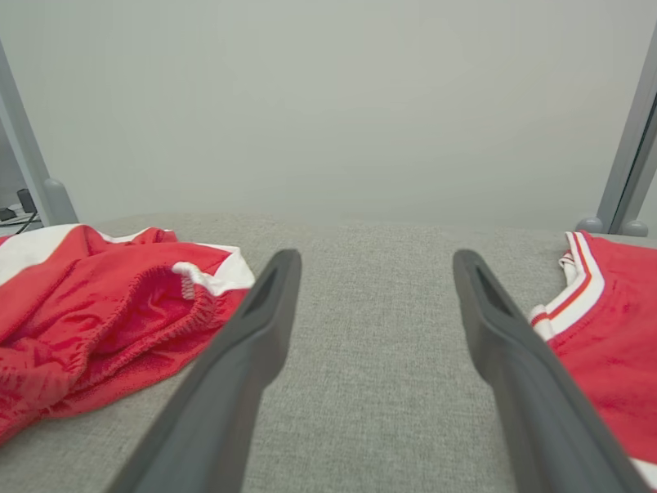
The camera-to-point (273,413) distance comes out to 0.20 metres.
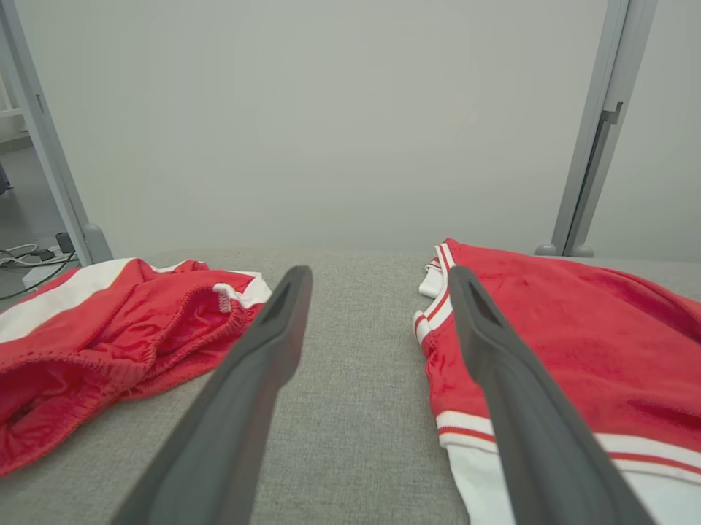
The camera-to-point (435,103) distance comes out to 0.57 metres.
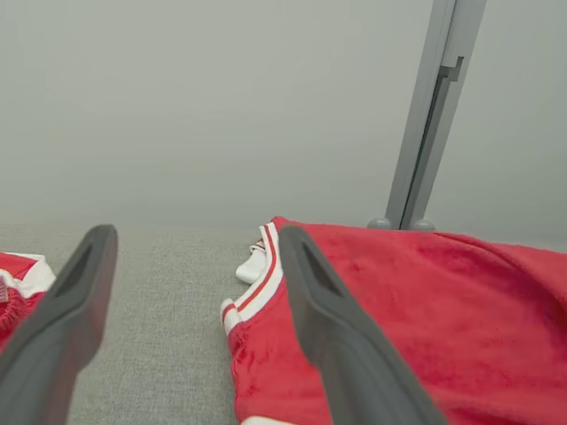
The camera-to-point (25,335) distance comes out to 0.07 metres.
